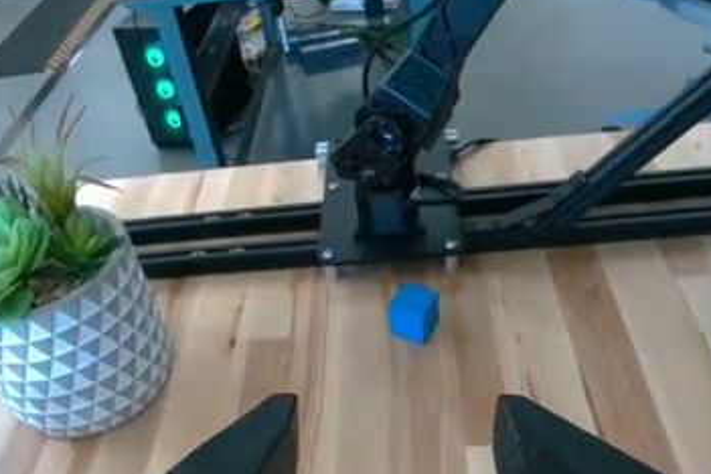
Query: How much further along its pointing direction must the tool tip go to reach the level of the blue block?
1: 154 mm 2: 97 mm 3: 384 mm 4: 243 mm
Result: 3
